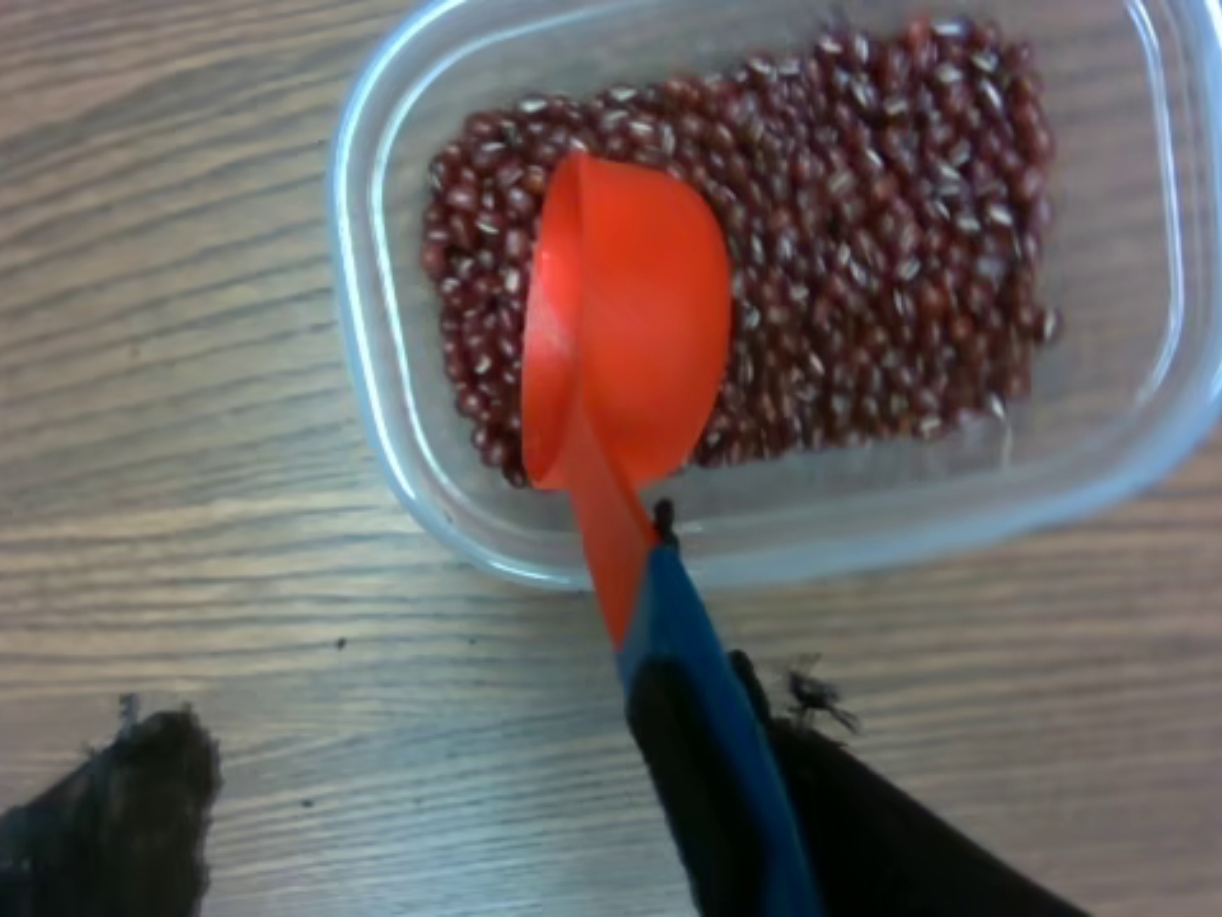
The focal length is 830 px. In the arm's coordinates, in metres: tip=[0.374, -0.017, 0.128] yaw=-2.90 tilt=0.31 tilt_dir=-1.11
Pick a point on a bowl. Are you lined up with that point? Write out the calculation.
Bowl: pixel (1154, 250)
Spot straight below the gripper: (518, 600)
Offset right in the picture ≈ 0.157 m
Offset up in the picture ≈ 0.075 m
Picture right, in the arm's axes = (cos(yaw), sin(yaw)) = (cos(-2.90), sin(-2.90)) = (-0.971, -0.239)
Picture up, in the arm's axes = (-sin(yaw), cos(yaw)) = (0.239, -0.971)
Move = offset right · picture right + offset up · picture up = 0.157 · (-0.971, -0.239) + 0.075 · (0.239, -0.971) = (-0.135, -0.110) m
New position = tip + move = (0.374, -0.017) + (-0.135, -0.110) = (0.239, -0.127) m
Length of the move = √((-0.135)² + (-0.110)²) = 0.174 m
Lined up (within 0.02 m)? 0.174 ≥ 0.02, so no
